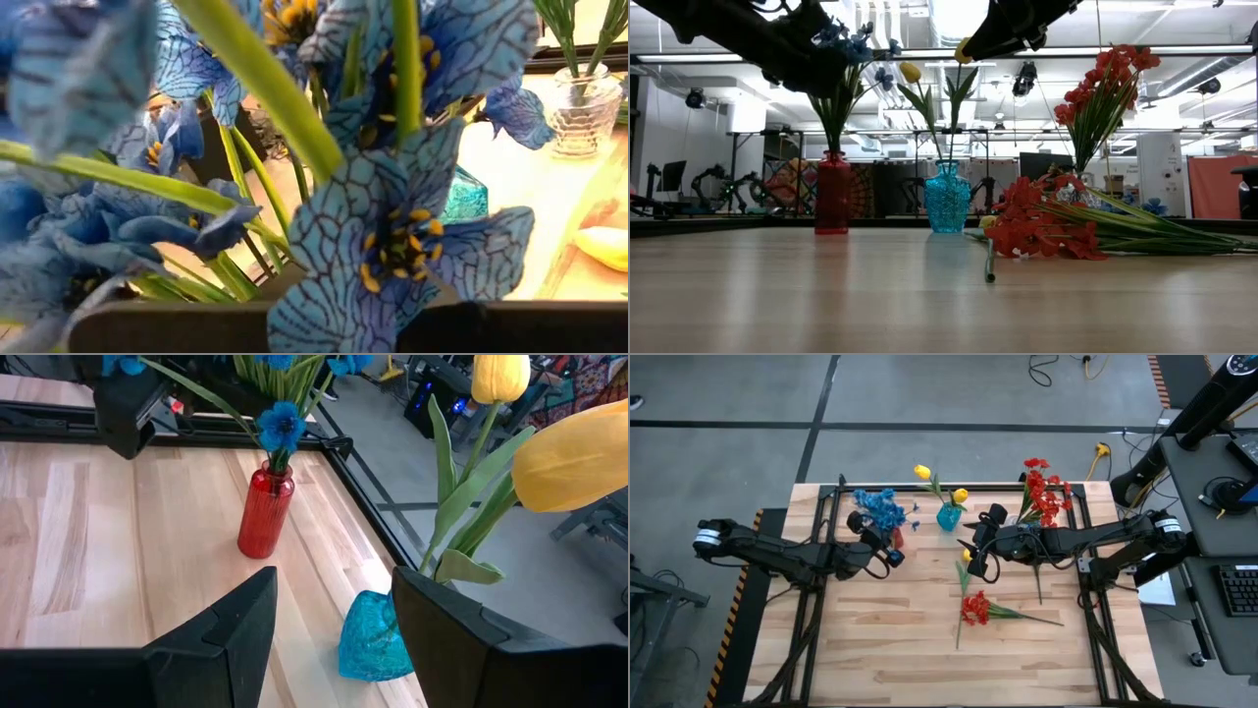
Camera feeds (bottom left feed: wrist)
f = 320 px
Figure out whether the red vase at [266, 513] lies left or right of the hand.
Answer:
left
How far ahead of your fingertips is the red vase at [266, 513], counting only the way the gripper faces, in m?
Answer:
0.259
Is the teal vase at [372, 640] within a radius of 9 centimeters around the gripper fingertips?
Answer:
No.
